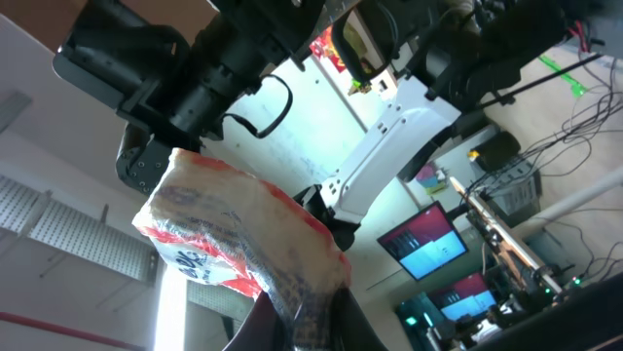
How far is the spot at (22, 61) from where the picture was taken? Roughly 6.4 ft.
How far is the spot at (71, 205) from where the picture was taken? Roughly 6.6 ft.
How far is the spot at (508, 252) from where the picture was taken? Roughly 4.5 ft.
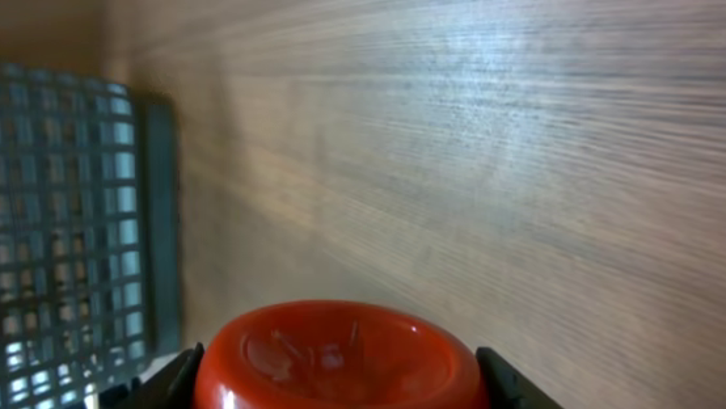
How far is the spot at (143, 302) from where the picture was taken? Roughly 1.5 ft.
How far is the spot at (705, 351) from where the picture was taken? Roughly 0.4 ft.
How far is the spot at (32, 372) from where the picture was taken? Roughly 1.3 ft.
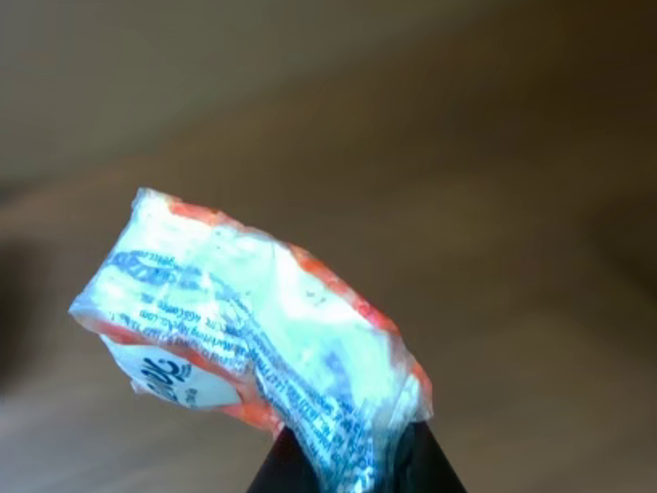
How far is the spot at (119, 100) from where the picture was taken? Roughly 1.2 ft.
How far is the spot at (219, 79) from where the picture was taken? Roughly 1.3 ft.
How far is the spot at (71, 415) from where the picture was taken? Roughly 1.2 ft.
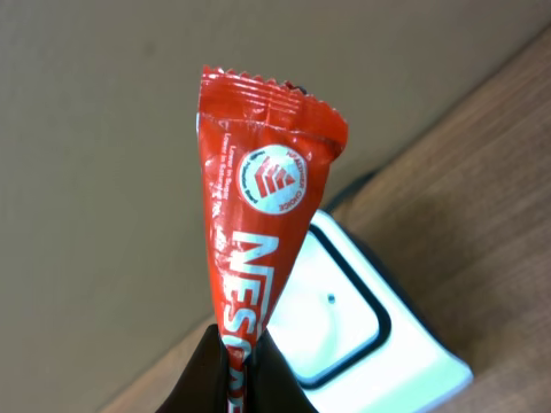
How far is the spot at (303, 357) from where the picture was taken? Roughly 0.7 ft.
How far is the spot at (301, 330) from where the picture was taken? Roughly 0.7 ft.
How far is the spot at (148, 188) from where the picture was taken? Roughly 0.8 ft.
